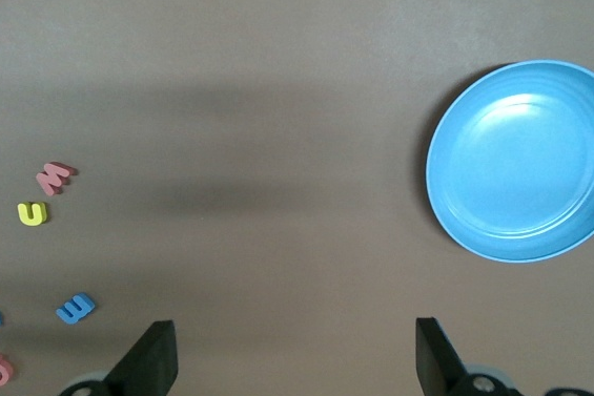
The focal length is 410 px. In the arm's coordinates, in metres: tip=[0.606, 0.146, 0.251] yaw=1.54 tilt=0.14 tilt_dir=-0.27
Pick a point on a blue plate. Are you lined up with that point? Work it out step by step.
Blue plate: pixel (530, 160)
Spot straight below the gripper: (318, 173)
Gap right in the image ≈ 0.211 m
Gap up in the image ≈ 0.012 m
Image right, in the arm's axes = (cos(yaw), sin(yaw)) = (cos(1.54), sin(1.54)) = (0.031, 1.000)
Image up, in the arm's axes = (-sin(yaw), cos(yaw)) = (-1.000, 0.031)
Move = gap right * image right + gap up * image up = 0.211 * (0.031, 1.000) + 0.012 * (-1.000, 0.031) = (-0.005, 0.211) m
Goal = tip + move = (0.606, 0.146) + (-0.005, 0.211) = (0.601, 0.357) m
Distance to move = sqrt((-0.005)^2 + 0.211^2) = 0.211 m
Lined up (within 0.02 m)? 0.211 >= 0.02, so no
